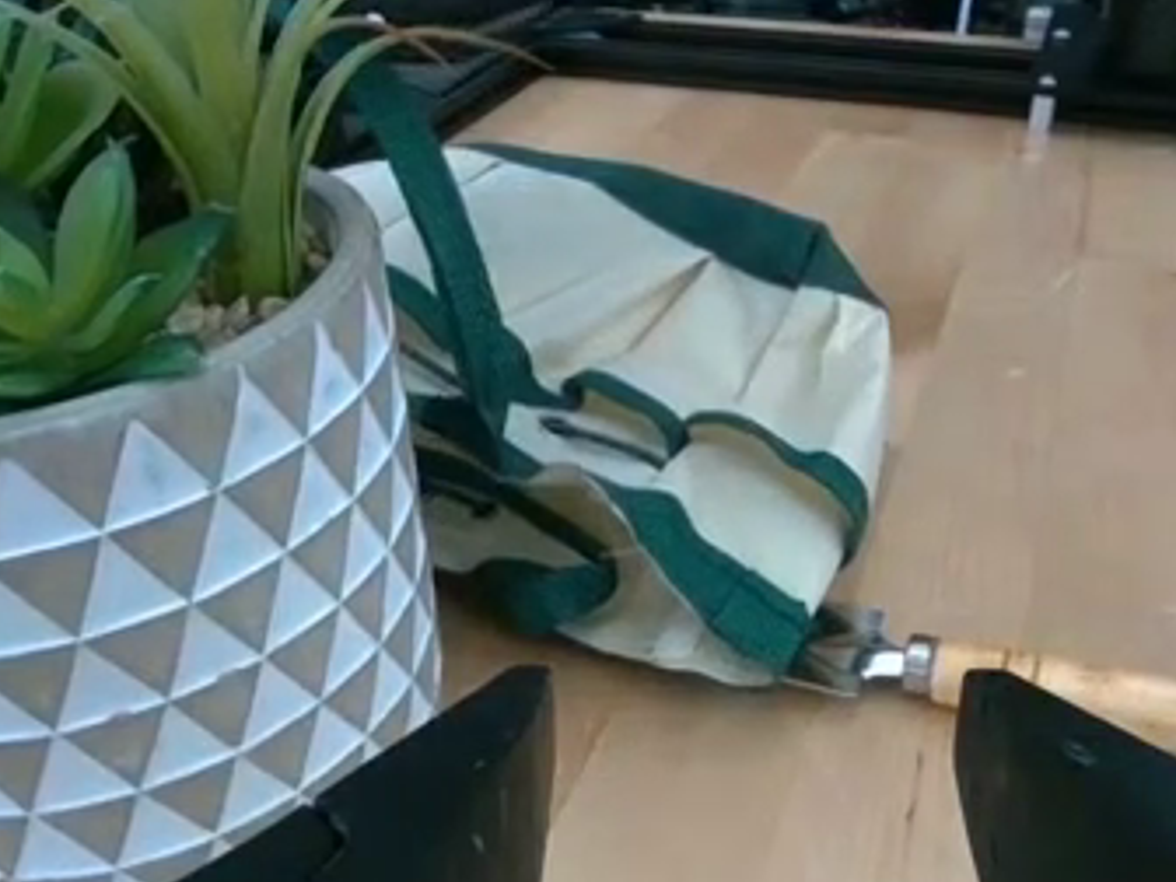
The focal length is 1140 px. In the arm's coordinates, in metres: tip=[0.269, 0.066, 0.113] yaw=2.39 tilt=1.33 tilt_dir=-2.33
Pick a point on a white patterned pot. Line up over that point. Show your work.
White patterned pot: at (43, 635)
Where the gripper would land: below the picture
Gap right in the picture ≈ -0.102 m
Gap up in the picture ≈ 0.052 m
Picture right, in the arm's axes = (cos(yaw), sin(yaw)) = (cos(2.39), sin(2.39)) = (-0.731, 0.683)
Picture up, in the arm's axes = (-sin(yaw), cos(yaw)) = (-0.683, -0.731)
Move = gap right × picture right + gap up × picture up = -0.102 × (-0.731, 0.683) + 0.052 × (-0.683, -0.731) = (0.039, -0.108) m
Goal = tip + move = (0.269, 0.066) + (0.039, -0.108) = (0.308, -0.042) m
Distance to move = √(0.039² + (-0.108)²) = 0.115 m
Already lined up (within 0.02 m)? 0.115 ≥ 0.02, so no
